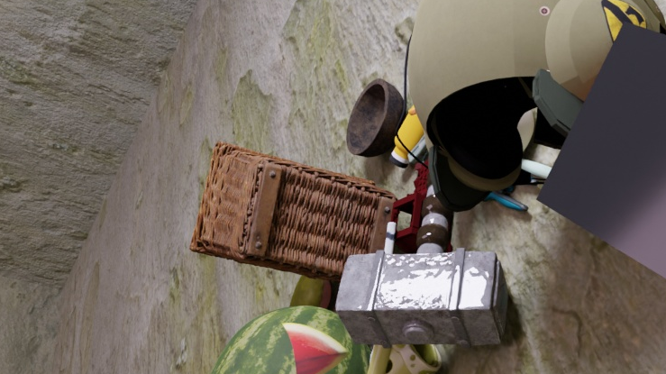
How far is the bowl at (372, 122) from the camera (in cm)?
125.6
